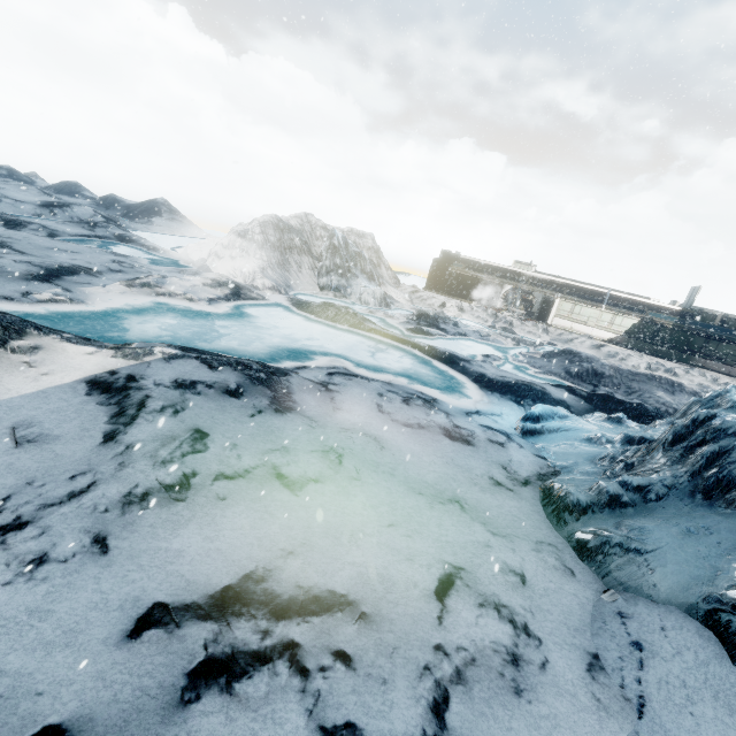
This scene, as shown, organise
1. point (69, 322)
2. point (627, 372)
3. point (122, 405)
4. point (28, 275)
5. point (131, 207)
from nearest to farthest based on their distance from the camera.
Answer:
point (122, 405) → point (69, 322) → point (28, 275) → point (627, 372) → point (131, 207)

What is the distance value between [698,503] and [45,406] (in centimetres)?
1360

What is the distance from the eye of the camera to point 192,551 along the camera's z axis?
222 inches

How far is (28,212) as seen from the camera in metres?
34.0

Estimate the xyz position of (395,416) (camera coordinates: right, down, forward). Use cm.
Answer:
(84, 152, 1146)

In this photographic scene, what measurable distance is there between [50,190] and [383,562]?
281 ft

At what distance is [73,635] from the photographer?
13.8ft

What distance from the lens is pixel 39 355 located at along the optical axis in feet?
30.5

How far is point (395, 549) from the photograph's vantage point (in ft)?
21.3

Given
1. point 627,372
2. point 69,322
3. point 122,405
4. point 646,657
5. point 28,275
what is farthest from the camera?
point 627,372

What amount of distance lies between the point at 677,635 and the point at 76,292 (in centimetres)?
2178

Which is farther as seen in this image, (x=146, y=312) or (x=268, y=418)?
(x=146, y=312)

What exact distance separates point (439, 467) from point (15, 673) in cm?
794

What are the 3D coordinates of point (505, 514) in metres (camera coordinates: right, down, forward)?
(3.10, 3.31, 8.30)

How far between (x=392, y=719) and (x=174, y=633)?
2.67 metres

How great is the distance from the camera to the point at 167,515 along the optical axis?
19.9 ft

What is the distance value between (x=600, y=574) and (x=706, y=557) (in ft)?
5.57

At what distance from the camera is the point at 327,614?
16.3 feet

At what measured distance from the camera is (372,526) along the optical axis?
22.7 ft

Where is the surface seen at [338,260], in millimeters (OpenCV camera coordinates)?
(-2635, -9660, 33062)

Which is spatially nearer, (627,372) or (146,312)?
(146,312)

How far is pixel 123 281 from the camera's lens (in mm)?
19250

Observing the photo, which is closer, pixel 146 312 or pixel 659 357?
pixel 146 312
